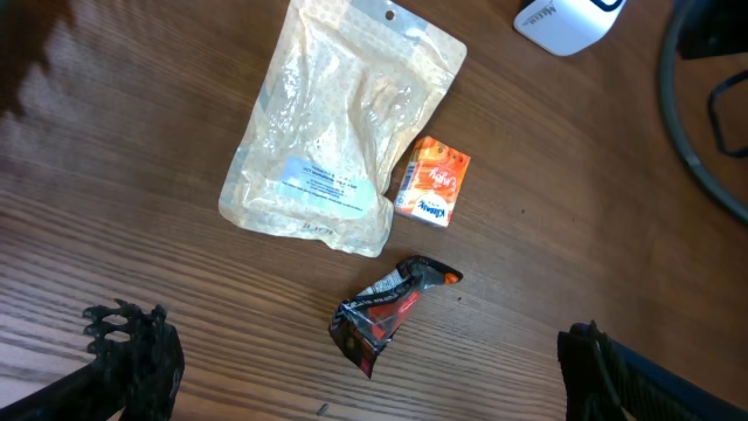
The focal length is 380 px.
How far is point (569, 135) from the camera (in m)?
0.455
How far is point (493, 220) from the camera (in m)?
0.417
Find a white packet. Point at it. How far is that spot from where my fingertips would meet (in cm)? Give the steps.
Where the fingertips would meet: at (371, 345), depth ≈ 9.5 cm
White packet: at (365, 66), depth ≈ 32.4 cm
Forward = object depth - fingertip depth = 32.4 - 9.5 = 22.9 cm
Right of the fingertips ≈ -0.8 cm
Down from the fingertips ≈ -15.8 cm
Distance = √(forward² + right² + down²) = √(22.9² + (-0.8)² + (-15.8)²) = 27.8 cm
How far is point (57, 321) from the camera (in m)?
0.273
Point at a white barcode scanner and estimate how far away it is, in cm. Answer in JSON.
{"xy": [565, 23], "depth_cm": 38.7}
